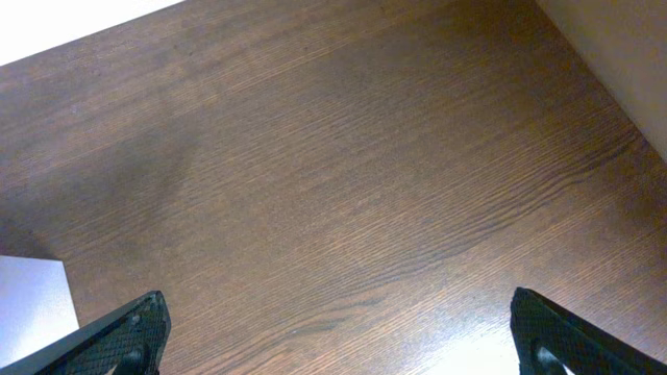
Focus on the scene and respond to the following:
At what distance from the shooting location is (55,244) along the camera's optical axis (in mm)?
332

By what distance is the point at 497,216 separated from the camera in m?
0.364

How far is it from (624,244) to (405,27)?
352 millimetres

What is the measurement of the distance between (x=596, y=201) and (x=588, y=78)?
0.162 m

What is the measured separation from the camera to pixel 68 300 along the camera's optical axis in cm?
31.4

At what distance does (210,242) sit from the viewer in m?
0.340

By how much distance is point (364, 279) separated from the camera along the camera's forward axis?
1.107ft

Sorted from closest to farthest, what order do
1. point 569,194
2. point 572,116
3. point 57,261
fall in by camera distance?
point 57,261, point 569,194, point 572,116

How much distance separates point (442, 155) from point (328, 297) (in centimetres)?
19.8

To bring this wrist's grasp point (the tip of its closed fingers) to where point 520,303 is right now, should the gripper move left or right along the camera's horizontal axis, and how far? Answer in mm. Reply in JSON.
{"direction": "right", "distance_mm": 51}

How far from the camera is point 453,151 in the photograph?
38.3 cm

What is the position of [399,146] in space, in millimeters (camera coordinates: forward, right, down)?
(381, 78, -45)

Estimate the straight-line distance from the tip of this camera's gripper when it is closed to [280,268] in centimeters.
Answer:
25.1

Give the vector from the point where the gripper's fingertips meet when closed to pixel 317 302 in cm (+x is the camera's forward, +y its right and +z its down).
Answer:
(23.4, -1.3, 7.9)

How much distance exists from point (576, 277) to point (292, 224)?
30.2cm

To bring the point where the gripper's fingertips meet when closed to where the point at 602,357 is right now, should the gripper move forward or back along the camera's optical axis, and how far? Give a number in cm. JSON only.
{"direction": "back", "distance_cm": 3.2}

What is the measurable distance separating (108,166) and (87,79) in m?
0.114

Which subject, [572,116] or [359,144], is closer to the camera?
[359,144]

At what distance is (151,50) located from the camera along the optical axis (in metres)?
0.399

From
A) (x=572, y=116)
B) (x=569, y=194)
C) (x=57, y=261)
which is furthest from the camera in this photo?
(x=572, y=116)

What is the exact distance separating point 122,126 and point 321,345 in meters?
0.313

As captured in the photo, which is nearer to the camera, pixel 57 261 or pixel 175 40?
pixel 57 261

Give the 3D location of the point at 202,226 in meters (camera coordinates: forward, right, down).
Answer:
(0.344, -0.130, 0.041)

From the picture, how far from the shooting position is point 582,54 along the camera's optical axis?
0.433m

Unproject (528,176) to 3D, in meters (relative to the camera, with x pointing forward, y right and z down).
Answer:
(0.379, 0.224, -0.011)

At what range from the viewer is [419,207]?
0.362 metres

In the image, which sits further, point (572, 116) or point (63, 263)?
point (572, 116)
